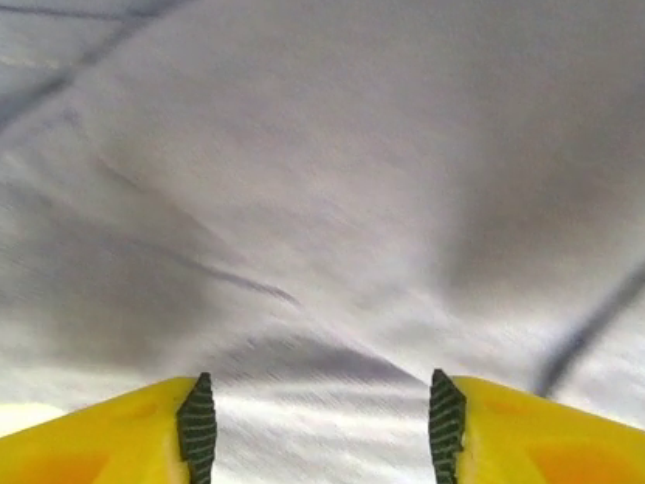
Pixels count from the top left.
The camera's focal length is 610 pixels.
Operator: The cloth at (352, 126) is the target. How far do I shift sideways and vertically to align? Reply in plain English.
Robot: 0.4cm right and 4.2cm up to line up with the cloth at (352, 126).
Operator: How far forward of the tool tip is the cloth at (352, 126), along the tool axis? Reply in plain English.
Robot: It's 1.1cm.
